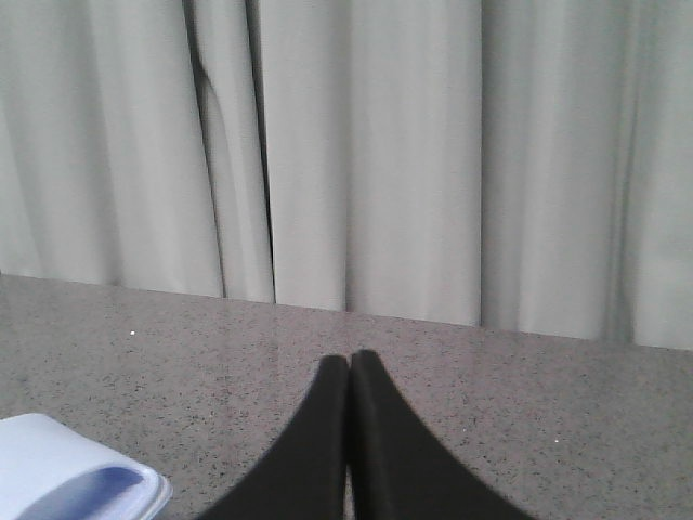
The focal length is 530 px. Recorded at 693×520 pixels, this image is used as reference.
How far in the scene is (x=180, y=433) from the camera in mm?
443

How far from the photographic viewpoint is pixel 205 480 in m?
0.391

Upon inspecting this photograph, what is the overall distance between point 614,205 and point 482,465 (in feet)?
1.123

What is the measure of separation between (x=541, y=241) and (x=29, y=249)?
70.6 cm

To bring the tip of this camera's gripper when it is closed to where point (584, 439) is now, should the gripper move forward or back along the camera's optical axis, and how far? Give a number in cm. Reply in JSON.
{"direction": "forward", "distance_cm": 31.9}

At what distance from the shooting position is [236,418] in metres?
0.463

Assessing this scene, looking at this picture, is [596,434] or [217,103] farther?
[217,103]

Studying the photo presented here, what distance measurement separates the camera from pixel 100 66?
70.4 cm

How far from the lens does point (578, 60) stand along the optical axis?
544 millimetres

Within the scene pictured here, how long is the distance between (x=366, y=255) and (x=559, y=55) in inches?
12.24

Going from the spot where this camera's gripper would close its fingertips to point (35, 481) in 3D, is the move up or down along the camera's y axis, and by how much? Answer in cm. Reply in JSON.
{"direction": "down", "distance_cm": 8.4}

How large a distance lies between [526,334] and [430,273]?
131 millimetres

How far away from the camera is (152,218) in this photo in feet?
2.402

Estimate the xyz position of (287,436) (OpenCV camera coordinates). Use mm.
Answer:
(-10, 29, 81)

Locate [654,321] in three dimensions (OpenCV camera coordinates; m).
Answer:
(0.342, 0.081, 0.602)

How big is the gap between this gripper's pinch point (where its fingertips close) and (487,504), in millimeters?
57

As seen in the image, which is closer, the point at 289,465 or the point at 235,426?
the point at 289,465

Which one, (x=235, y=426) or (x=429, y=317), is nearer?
(x=235, y=426)

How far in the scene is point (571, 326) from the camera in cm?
62.4

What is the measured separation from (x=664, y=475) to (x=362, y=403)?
0.408 metres

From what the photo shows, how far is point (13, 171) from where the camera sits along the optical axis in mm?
734

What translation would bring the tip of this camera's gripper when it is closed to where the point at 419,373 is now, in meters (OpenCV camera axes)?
(0.069, 0.094, 0.419)

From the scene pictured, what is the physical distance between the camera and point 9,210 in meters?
0.764

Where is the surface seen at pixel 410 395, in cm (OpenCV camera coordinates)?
(5.6, 13.8, 49.8)

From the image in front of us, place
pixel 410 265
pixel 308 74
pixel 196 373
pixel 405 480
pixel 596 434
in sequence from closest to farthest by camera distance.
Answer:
pixel 405 480 < pixel 596 434 < pixel 196 373 < pixel 308 74 < pixel 410 265

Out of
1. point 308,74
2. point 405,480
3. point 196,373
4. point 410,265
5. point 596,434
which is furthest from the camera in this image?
point 410,265

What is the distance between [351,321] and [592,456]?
12.22 inches
